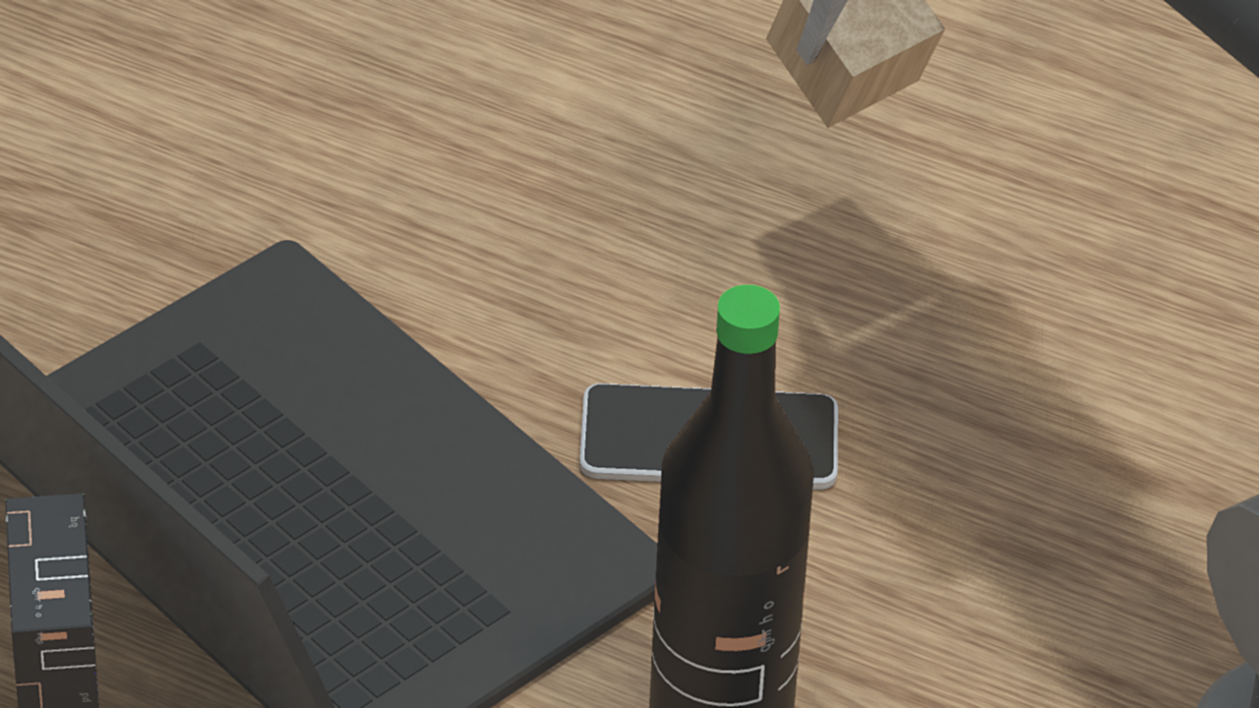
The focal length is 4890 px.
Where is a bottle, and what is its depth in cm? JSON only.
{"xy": [733, 530], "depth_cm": 240.3}
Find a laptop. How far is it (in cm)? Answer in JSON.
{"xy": [324, 497], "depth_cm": 264.3}
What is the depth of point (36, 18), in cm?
292.8
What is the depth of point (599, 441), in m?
2.685
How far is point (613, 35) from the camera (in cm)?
293.3
